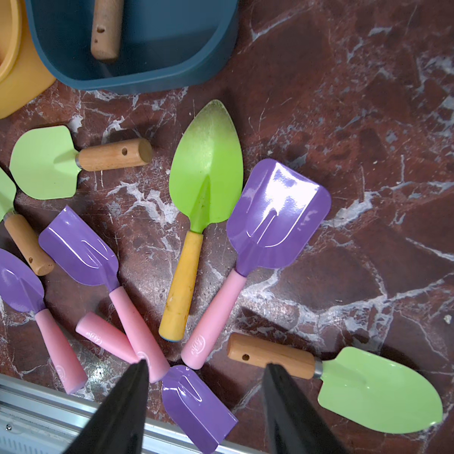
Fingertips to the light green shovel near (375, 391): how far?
9.1 in
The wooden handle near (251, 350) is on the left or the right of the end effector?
right
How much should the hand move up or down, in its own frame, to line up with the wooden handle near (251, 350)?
down by 4.4 in
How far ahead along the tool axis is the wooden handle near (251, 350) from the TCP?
4.0 in
